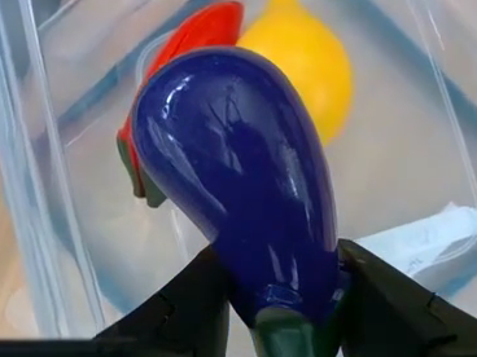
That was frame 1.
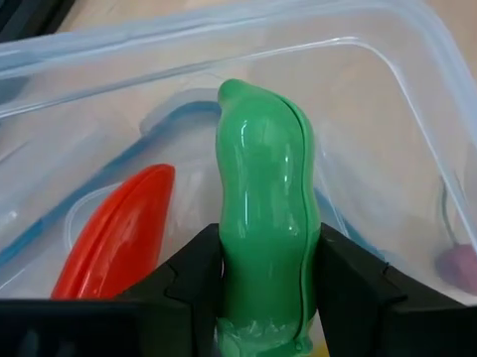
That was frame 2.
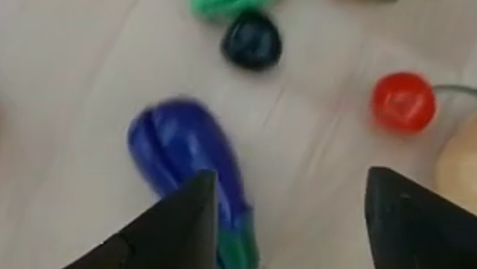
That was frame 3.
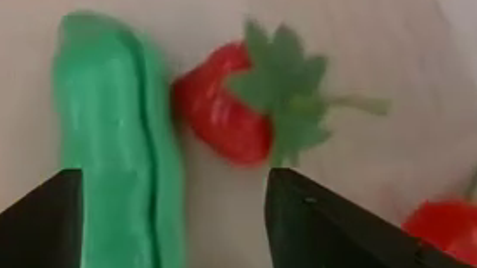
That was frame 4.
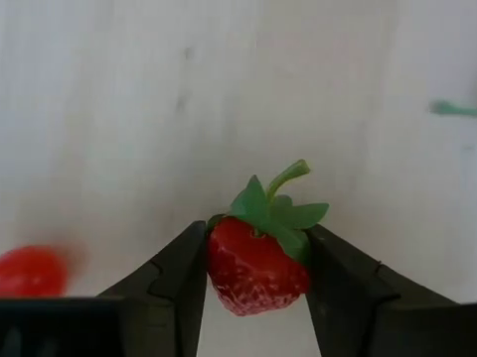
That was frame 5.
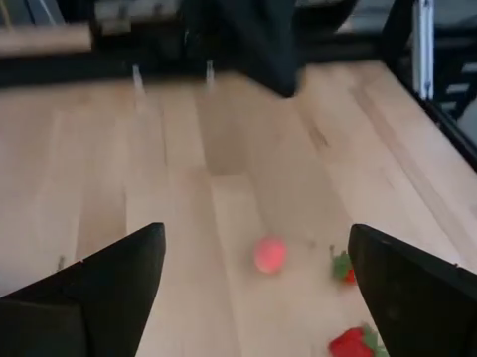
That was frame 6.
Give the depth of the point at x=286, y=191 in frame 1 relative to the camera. 83 mm
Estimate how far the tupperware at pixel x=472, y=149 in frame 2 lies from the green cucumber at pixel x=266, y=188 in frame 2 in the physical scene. 174 mm
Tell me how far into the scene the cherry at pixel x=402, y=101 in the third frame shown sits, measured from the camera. 193 mm
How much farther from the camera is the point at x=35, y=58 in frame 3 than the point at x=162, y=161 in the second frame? 63 mm
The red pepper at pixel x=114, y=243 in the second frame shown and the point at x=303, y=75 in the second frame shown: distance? 133 mm
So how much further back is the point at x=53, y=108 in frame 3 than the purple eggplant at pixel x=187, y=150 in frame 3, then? 29 mm
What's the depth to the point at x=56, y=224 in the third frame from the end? 78 mm
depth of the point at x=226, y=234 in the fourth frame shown 159 mm
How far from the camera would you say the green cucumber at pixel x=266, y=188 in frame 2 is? 81 mm
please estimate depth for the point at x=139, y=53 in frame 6 490 mm
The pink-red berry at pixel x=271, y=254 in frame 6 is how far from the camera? 296 mm
